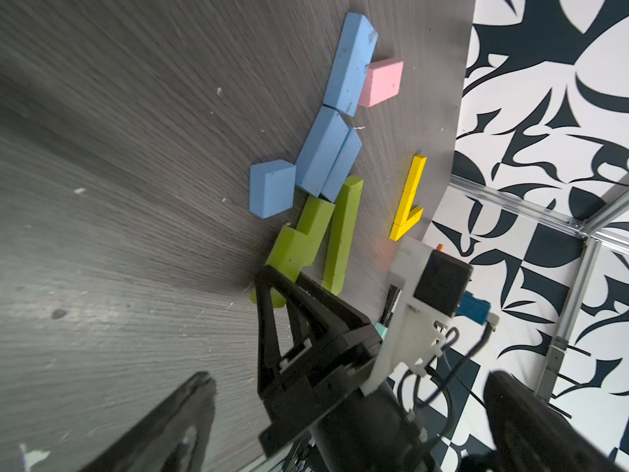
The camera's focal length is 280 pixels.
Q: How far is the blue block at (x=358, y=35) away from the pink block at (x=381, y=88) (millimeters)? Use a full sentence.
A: The blue block at (x=358, y=35) and the pink block at (x=381, y=88) sit about 62 mm from each other.
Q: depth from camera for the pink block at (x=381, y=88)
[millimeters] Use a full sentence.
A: The distance between the camera and the pink block at (x=381, y=88) comes out to 258 mm.
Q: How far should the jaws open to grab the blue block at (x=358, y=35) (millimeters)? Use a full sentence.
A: The span of the blue block at (x=358, y=35) from edge to edge is 27 mm.
